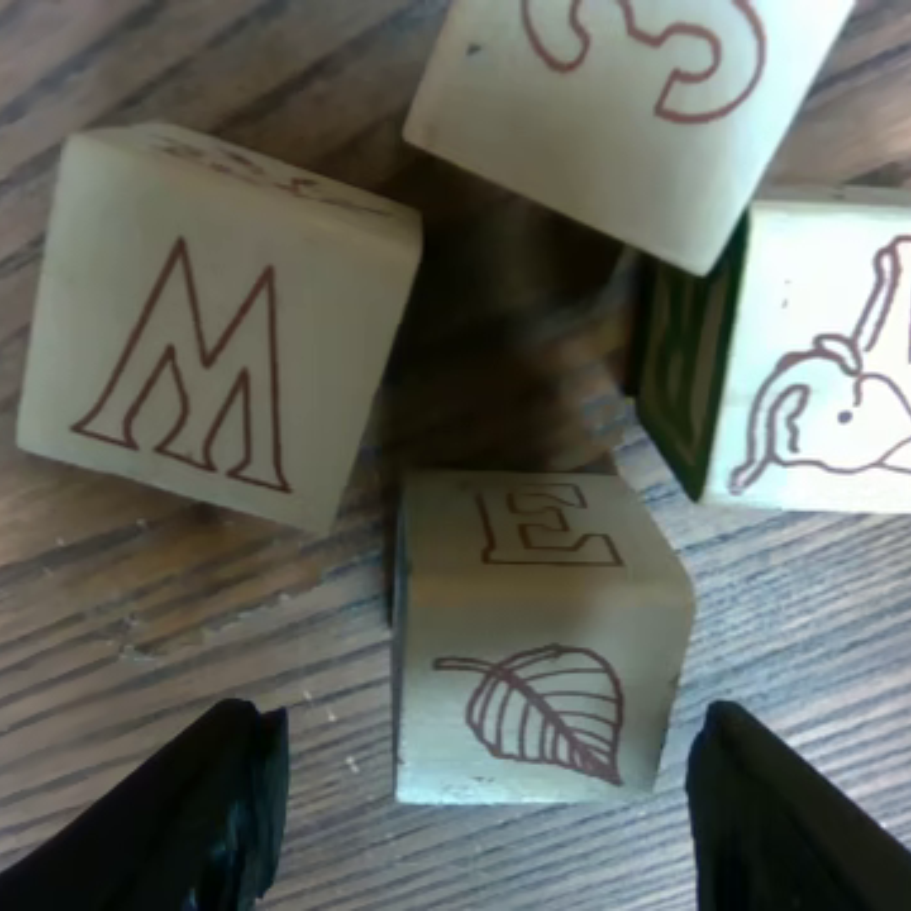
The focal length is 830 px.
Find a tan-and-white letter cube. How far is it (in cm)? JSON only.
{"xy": [231, 264], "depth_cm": 7.0}
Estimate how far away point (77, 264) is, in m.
0.069
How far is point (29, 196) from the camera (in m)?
0.095
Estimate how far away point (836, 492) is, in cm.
8.0
